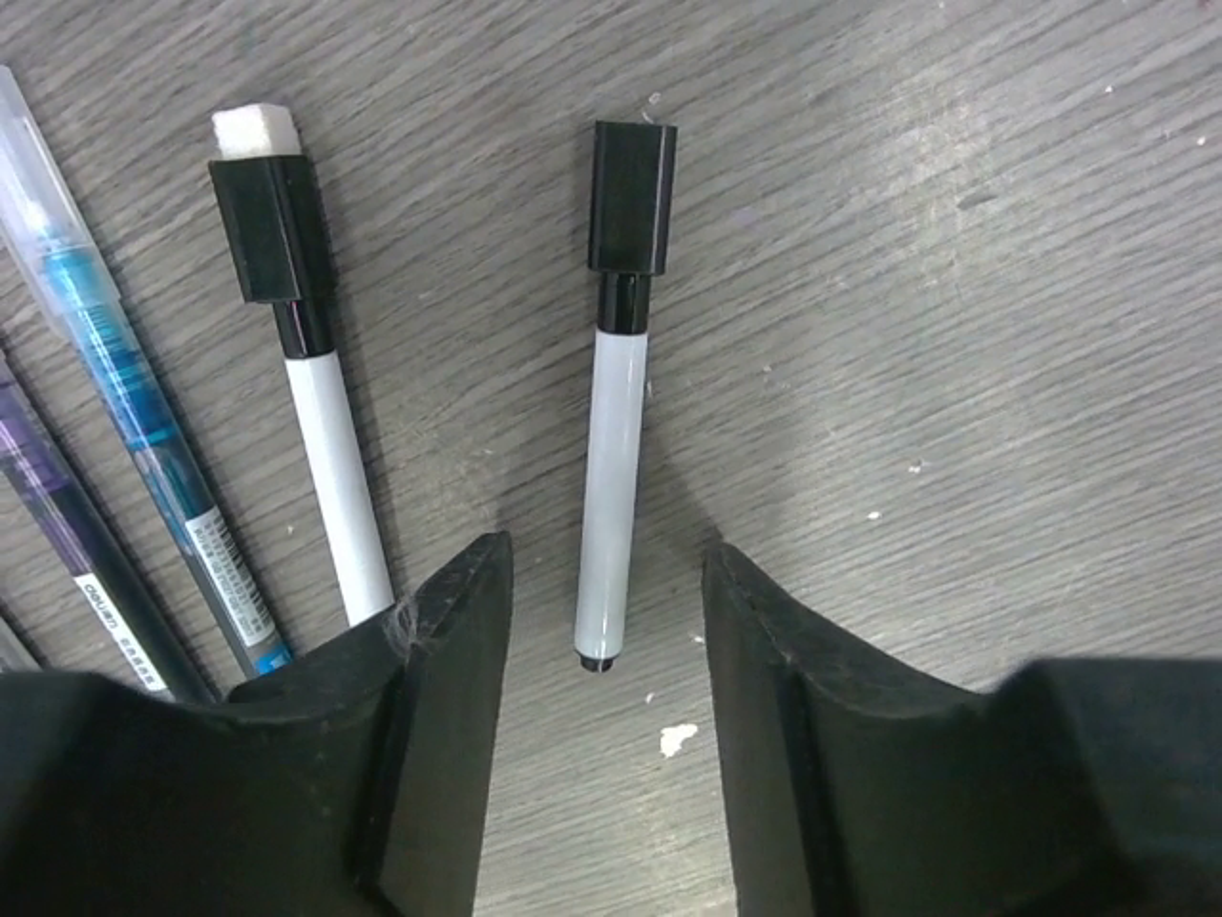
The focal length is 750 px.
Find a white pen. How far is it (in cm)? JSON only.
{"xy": [634, 153], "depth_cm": 11.4}
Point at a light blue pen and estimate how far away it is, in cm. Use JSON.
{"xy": [48, 239], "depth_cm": 12.7}
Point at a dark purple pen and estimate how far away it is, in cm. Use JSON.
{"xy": [35, 467], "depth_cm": 14.4}
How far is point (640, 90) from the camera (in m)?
0.121
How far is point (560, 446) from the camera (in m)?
0.144
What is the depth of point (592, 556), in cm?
14.5
